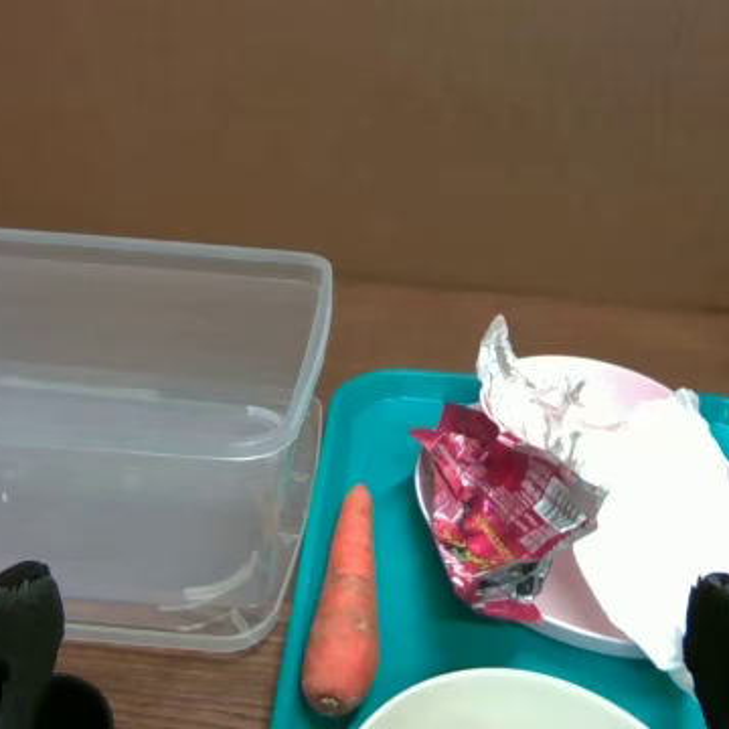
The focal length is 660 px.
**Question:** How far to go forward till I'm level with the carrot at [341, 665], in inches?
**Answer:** About 3.8 inches along the axis.

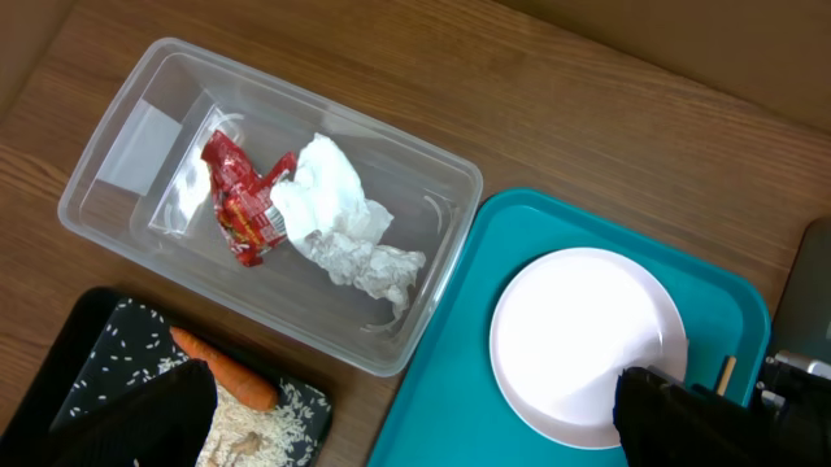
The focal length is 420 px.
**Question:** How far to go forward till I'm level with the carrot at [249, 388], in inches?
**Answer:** About 8.7 inches along the axis.

